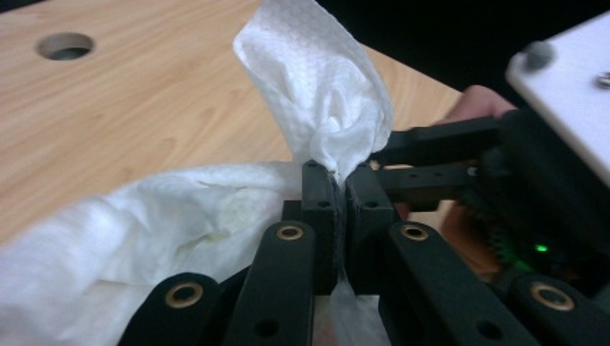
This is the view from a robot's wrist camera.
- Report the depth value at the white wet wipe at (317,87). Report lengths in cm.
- 12.0 cm.
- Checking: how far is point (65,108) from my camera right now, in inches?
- 10.3 in.
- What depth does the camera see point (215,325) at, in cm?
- 5.5 cm.
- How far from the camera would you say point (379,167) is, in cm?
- 15.2 cm.
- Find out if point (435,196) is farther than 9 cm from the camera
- Yes.
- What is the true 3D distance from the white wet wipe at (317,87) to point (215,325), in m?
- 0.091 m.
